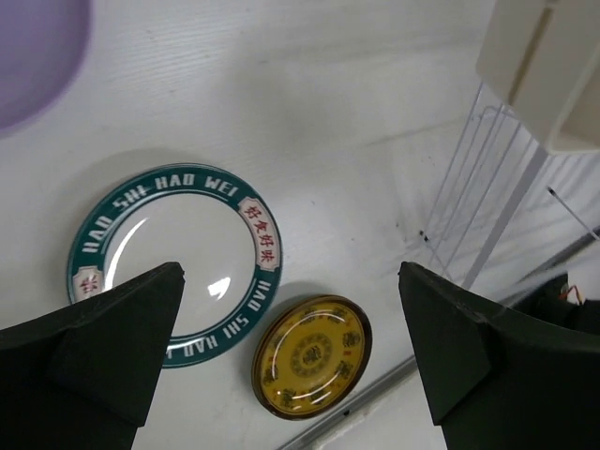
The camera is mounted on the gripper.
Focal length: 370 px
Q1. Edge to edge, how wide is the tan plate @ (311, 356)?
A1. ~150 millimetres

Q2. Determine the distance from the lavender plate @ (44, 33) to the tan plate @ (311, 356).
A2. ~381 millimetres

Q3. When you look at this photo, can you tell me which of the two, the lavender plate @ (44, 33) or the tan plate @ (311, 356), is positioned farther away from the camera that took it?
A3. The tan plate

